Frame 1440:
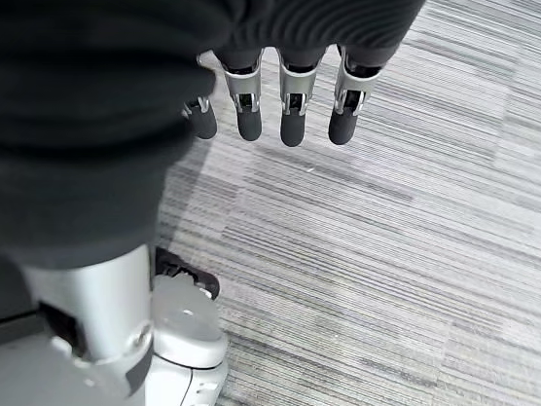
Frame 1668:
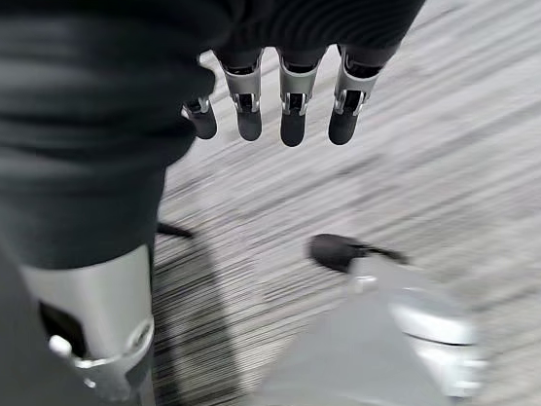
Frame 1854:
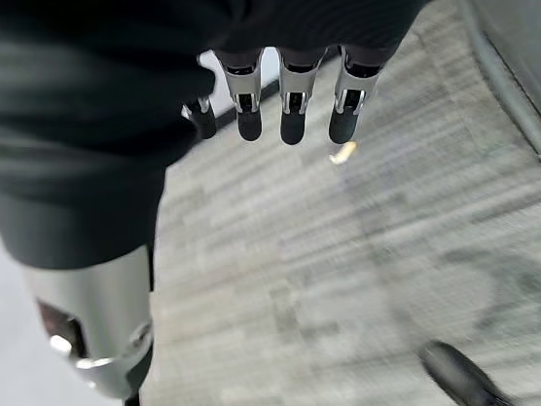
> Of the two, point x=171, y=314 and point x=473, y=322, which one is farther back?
Point x=171, y=314
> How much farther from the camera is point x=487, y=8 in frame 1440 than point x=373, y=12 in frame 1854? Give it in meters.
0.584 metres
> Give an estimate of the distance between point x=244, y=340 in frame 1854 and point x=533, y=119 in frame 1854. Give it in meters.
0.731 metres
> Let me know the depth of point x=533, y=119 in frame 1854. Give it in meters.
0.543 metres
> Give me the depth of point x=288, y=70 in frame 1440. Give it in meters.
0.150 metres
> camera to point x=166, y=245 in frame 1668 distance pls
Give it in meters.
0.752 metres
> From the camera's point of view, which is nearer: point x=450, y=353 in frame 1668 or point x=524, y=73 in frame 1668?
Point x=450, y=353 in frame 1668
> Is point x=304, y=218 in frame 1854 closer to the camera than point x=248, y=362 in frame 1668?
Nope
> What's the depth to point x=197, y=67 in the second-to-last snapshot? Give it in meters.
0.066 metres
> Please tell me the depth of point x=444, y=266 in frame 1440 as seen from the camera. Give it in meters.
0.569 metres
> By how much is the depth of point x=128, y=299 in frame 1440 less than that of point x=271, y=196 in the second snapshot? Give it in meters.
0.601 metres
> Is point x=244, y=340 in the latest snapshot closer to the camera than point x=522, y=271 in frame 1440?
Nope
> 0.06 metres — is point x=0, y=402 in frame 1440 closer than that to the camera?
Nope
